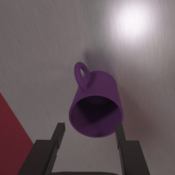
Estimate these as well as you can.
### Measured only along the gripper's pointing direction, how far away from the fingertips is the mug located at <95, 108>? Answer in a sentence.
Along the gripper's pointing direction, the mug located at <95, 108> lies ahead of the fingertips by 114 millimetres.

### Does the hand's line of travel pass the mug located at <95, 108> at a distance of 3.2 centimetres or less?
No

